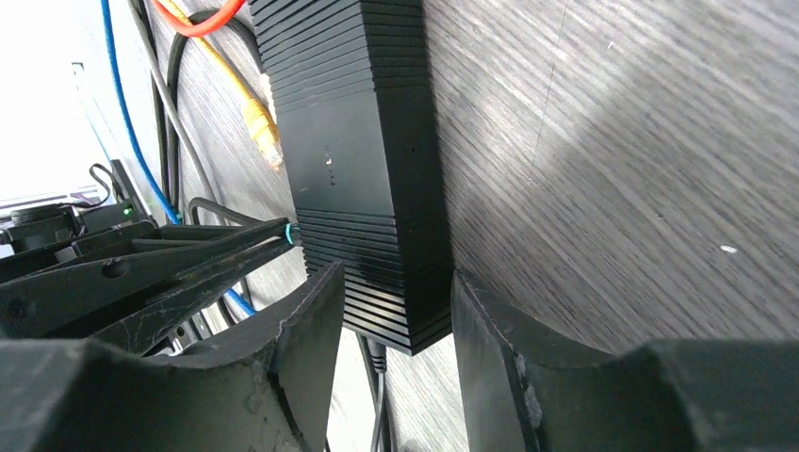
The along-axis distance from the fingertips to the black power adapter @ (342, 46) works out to 0.042 m.
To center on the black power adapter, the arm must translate left.
